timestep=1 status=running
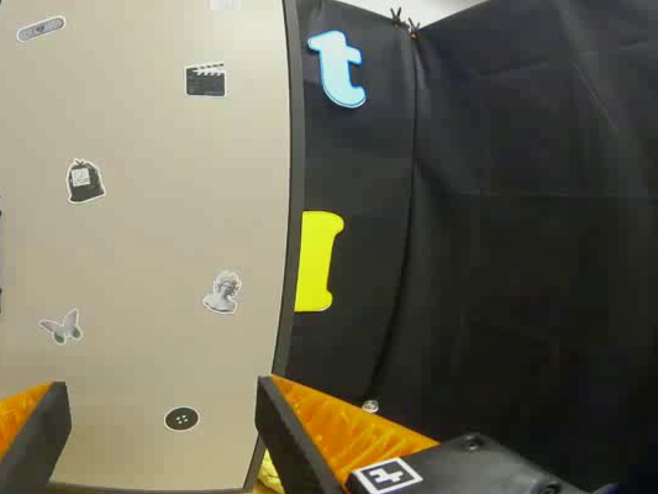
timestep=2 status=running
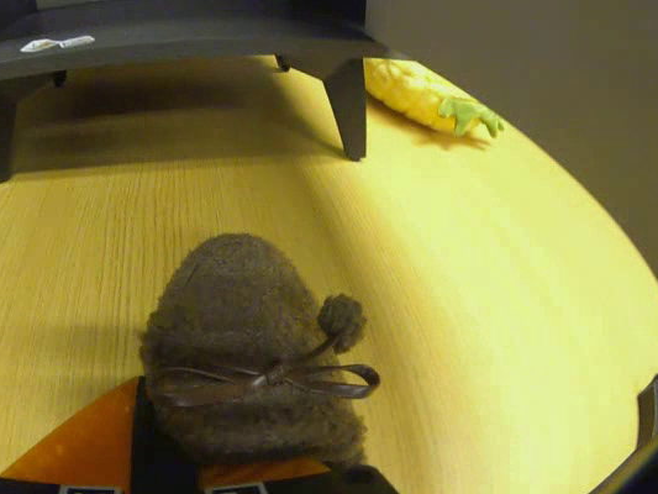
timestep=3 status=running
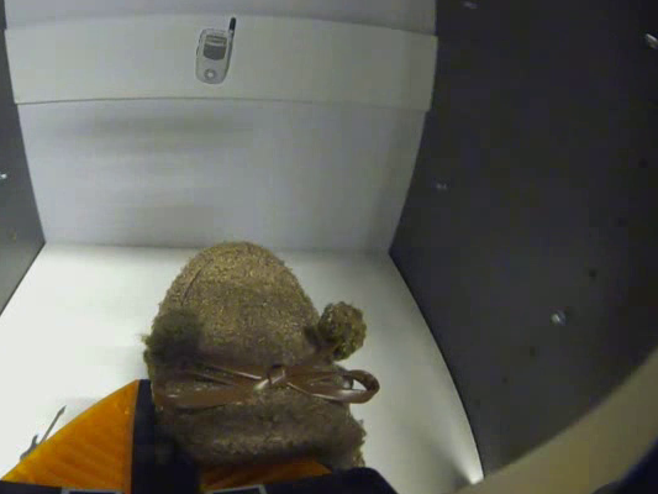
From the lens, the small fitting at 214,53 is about 25 cm away.
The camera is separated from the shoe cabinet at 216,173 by 31 cm.
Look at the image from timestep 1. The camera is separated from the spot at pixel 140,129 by 38 cm.
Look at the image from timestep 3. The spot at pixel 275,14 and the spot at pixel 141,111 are 14 cm apart.
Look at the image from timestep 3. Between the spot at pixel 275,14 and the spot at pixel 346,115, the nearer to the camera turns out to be the spot at pixel 275,14.
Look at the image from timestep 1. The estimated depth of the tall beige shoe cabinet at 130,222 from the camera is 39 cm.
